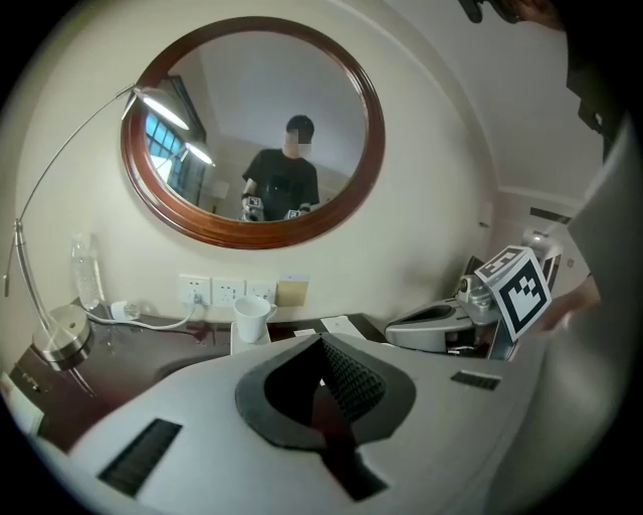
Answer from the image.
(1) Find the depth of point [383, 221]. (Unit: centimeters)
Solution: 56.9 centimetres
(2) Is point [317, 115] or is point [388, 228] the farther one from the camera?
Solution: point [388, 228]
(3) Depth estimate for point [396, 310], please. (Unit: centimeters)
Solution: 81.2 centimetres
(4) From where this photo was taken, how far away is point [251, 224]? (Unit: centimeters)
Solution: 35.8 centimetres
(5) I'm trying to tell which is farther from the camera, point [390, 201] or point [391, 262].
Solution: point [391, 262]
